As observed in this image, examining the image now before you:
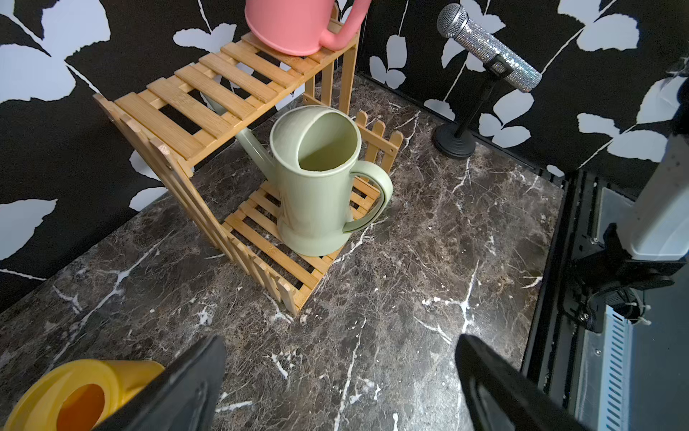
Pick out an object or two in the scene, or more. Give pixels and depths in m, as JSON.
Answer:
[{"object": "green can", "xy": [317, 179], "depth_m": 0.278}, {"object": "yellow can", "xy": [74, 395], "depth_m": 0.246}]

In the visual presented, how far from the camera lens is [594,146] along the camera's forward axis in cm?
60.0

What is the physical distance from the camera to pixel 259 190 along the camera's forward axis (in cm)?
50.2

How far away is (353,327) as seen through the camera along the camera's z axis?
0.405 meters

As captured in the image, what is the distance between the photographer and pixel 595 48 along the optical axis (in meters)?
0.505

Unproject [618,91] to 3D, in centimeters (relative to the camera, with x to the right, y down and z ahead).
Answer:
(60.8, -23.6, 52.1)

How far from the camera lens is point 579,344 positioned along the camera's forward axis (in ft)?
1.393

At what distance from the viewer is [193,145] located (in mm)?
209

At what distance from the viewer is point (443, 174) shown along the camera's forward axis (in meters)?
0.590

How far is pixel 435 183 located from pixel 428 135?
152 millimetres

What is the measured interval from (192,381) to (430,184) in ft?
1.875

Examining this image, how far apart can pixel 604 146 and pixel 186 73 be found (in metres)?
0.879

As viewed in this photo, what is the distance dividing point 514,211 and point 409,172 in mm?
251

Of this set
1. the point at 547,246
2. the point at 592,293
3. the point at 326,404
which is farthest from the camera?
the point at 547,246

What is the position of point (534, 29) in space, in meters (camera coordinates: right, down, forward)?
(0.441, -0.375, 0.540)

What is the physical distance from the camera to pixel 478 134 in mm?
744

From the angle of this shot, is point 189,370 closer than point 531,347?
Yes

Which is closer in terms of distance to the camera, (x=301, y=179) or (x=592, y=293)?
(x=301, y=179)
